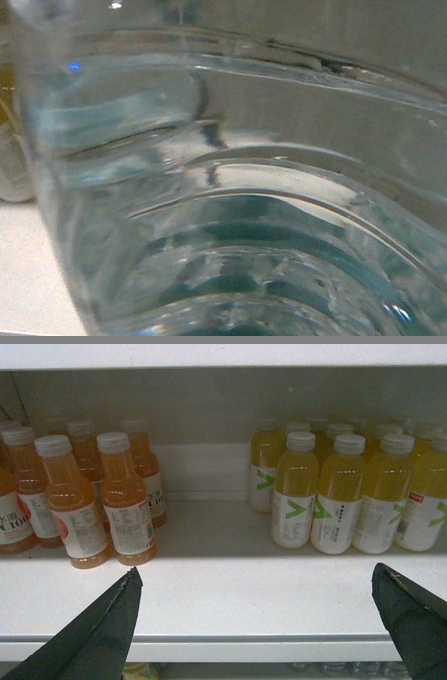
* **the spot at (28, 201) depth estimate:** 0.45 meters
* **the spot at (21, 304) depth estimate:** 0.36 meters
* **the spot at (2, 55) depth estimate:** 0.33 meters
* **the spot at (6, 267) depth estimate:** 0.39 meters
